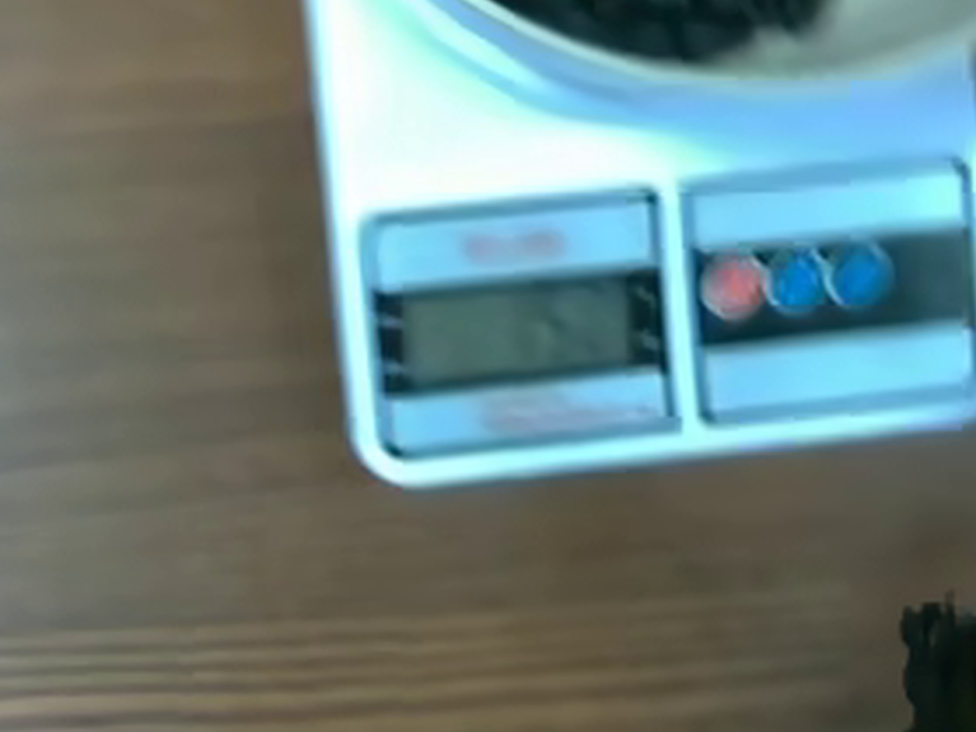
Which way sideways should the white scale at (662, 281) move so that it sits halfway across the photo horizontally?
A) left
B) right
A
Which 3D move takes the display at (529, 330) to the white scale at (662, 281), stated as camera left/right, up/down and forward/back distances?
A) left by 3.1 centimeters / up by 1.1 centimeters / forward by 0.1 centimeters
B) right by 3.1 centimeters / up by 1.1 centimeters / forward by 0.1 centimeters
B
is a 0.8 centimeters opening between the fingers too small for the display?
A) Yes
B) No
A
